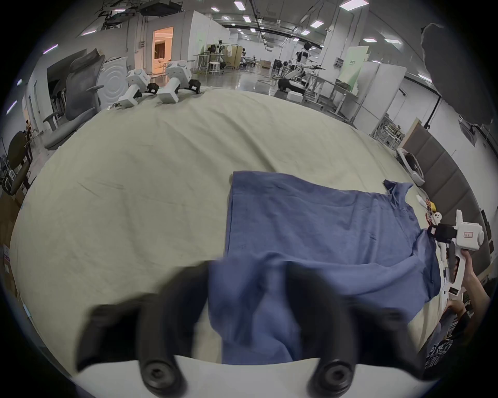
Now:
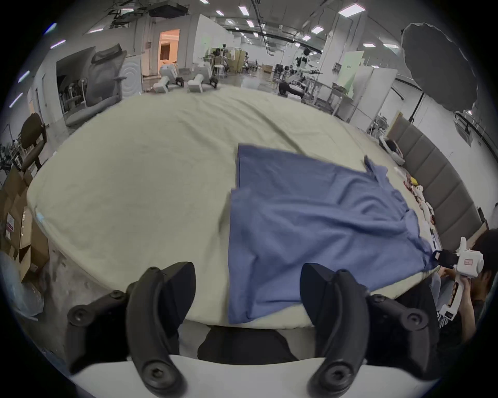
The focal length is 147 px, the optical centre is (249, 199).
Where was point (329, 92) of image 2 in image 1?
[332, 88]
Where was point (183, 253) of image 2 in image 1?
out of view
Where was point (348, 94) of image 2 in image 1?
[352, 91]
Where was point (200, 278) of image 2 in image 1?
out of view
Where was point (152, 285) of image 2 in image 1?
on the gripper
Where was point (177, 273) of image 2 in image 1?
on the gripper
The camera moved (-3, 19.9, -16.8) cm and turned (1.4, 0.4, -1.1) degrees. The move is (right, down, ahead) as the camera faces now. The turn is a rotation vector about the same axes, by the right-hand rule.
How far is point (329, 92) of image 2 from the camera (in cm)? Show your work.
Same point in image 1: (332, 88)
Lens distortion: too large to triangulate
Depth by eye: about 338.2 cm
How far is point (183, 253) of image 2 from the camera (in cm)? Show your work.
Same point in image 1: out of view, so can't triangulate
Depth by eye: about 16.1 cm
